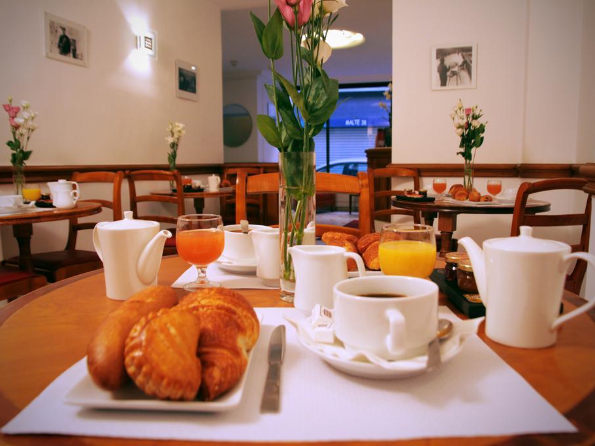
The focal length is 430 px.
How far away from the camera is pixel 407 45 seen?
389 centimetres

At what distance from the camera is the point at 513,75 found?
3.67 m

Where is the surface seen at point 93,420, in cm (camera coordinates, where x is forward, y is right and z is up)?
(42, -20, -19)

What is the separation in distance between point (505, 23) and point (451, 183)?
1.42m

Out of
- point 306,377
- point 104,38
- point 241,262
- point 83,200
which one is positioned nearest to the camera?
point 306,377

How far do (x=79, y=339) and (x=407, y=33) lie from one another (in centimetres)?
397

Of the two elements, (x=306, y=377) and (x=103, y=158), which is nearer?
(x=306, y=377)

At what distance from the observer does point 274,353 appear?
0.55 m

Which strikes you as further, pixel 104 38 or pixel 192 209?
pixel 192 209

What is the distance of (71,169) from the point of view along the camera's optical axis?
11.0 ft

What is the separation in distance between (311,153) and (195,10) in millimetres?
4972

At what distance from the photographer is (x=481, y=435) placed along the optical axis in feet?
1.29

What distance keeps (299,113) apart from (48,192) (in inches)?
110

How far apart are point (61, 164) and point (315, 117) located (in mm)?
3205

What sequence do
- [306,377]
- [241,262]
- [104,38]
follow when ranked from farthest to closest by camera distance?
1. [104,38]
2. [241,262]
3. [306,377]

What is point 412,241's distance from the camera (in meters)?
0.81

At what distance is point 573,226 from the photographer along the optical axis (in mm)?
3464

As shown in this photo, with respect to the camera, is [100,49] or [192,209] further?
[192,209]

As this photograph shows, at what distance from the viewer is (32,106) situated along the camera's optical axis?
3.12 metres

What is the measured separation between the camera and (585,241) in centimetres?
201

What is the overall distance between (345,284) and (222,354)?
19 cm

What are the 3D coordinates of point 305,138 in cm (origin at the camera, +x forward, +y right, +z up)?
(79, 1, 16)

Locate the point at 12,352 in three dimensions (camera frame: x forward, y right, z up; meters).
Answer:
(0.60, -0.39, -0.18)
